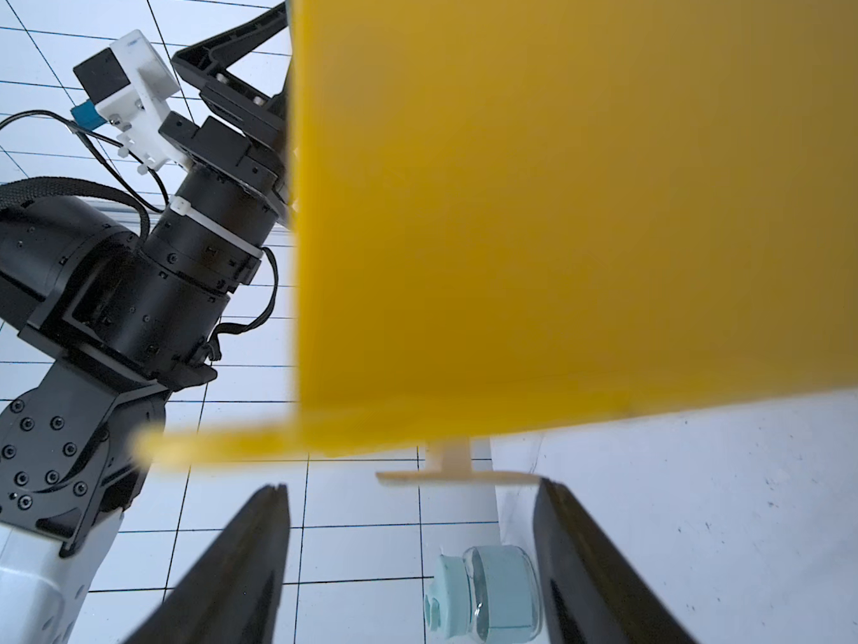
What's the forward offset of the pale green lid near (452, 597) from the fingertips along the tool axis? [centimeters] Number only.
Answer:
19
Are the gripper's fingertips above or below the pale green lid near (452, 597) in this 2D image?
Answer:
above
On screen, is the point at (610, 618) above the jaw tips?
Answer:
no
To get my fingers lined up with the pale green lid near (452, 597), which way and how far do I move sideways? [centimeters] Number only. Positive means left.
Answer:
-4
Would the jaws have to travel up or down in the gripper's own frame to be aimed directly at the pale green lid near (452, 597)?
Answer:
down
